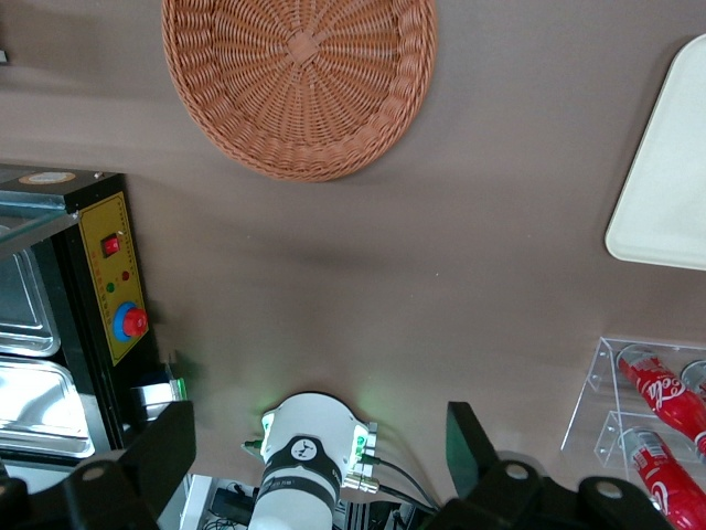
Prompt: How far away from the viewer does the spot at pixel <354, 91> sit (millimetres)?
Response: About 504 millimeters.

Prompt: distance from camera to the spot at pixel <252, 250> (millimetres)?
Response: The spot at pixel <252, 250> sits about 621 millimeters away.

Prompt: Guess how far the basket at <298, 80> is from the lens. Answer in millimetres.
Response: Depth: 507 millimeters.

